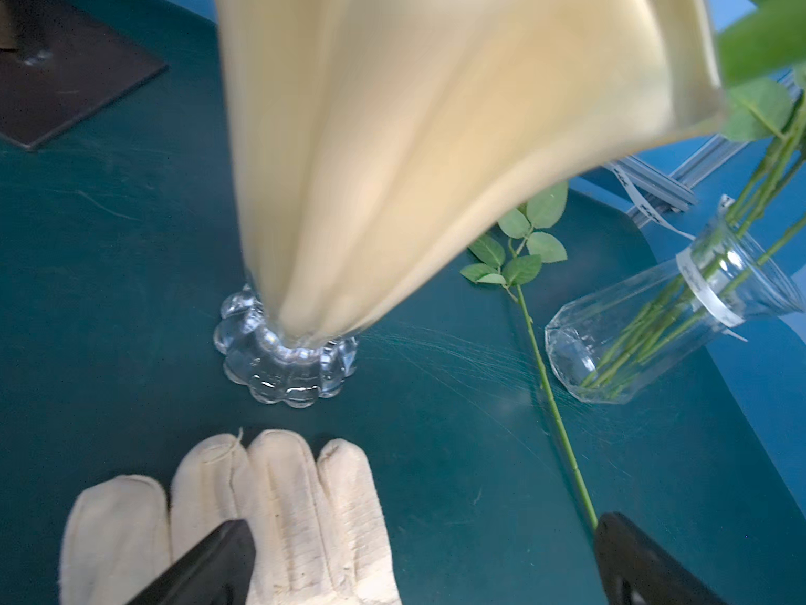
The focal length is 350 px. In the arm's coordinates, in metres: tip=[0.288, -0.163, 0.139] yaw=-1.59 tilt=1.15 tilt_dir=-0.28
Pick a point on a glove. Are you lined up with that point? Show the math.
Glove: at (307, 504)
Going straight down, the gripper lands at: (313, 547)
Offset right in the image ≈ -0.006 m
Offset up in the image ≈ 0.018 m
Image right, in the arm's axes = (cos(yaw), sin(yaw)) = (cos(-1.59), sin(-1.59)) = (-0.019, -1.000)
Image up, in the arm's axes = (-sin(yaw), cos(yaw)) = (1.000, -0.019)
Move = offset right × image right + offset up × image up = -0.006 × (-0.019, -1.000) + 0.018 × (1.000, -0.019) = (0.018, 0.006) m
Goal = tip + move = (0.288, -0.163) + (0.018, 0.006) = (0.306, -0.157) m
Length of the move = √(0.018² + 0.006²) = 0.019 m
Lined up (within 0.02 m)? 0.019 < 0.02, so yes
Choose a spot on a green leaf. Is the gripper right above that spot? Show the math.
Green leaf: at (545, 246)
Going straight down, the gripper lands at: (313, 547)
Offset right in the image ≈ 0.209 m
Offset up in the image ≈ 0.279 m
Image right, in the arm's axes = (cos(yaw), sin(yaw)) = (cos(-1.59), sin(-1.59)) = (-0.019, -1.000)
Image up, in the arm's axes = (-sin(yaw), cos(yaw)) = (1.000, -0.019)
Move = offset right × image right + offset up × image up = 0.209 × (-0.019, -1.000) + 0.279 × (1.000, -0.019) = (0.275, -0.214) m
Goal = tip + move = (0.288, -0.163) + (0.275, -0.214) = (0.563, -0.377) m
Length of the move = √(0.275² + (-0.214)²) = 0.348 m
Lined up (within 0.02 m)? 0.348 ≥ 0.02, so no
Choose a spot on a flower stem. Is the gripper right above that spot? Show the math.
Flower stem: at (542, 368)
Going straight down, the gripper lands at: (313, 547)
Offset right in the image ≈ 0.196 m
Offset up in the image ≈ 0.144 m
Image right, in the arm's axes = (cos(yaw), sin(yaw)) = (cos(-1.59), sin(-1.59)) = (-0.019, -1.000)
Image up, in the arm's axes = (-sin(yaw), cos(yaw)) = (1.000, -0.019)
Move = offset right × image right + offset up × image up = 0.196 × (-0.019, -1.000) + 0.144 × (1.000, -0.019) = (0.140, -0.199) m
Goal = tip + move = (0.288, -0.163) + (0.140, -0.199) = (0.428, -0.362) m
Length of the move = √(0.140² + (-0.199)²) = 0.243 m
Lined up (within 0.02 m)? 0.243 ≥ 0.02, so no
